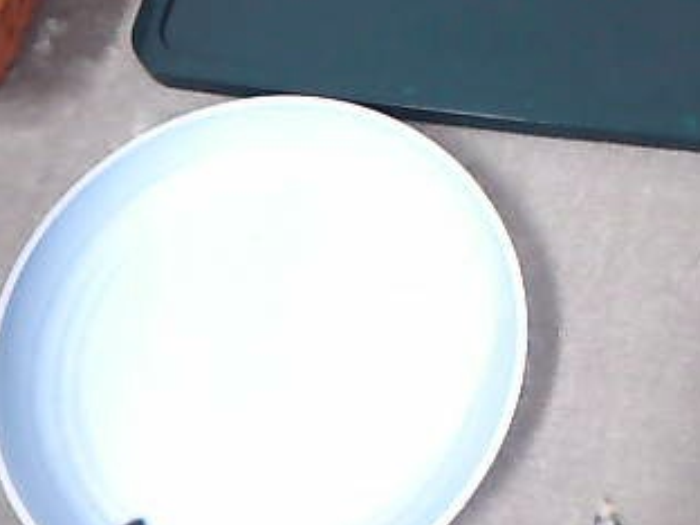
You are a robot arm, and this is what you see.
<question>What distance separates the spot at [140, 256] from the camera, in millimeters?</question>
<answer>411 millimeters, roughly.</answer>
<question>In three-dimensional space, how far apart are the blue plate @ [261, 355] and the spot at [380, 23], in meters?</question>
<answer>Straight line: 0.149 meters.</answer>
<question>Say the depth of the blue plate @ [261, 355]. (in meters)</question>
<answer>I'd estimate 0.381 meters.</answer>
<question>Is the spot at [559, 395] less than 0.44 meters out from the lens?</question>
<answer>Yes.</answer>
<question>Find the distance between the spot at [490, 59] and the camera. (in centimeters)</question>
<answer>40.9 centimeters from the camera.</answer>
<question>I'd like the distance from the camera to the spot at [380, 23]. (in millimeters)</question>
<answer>Roughly 428 millimeters.</answer>
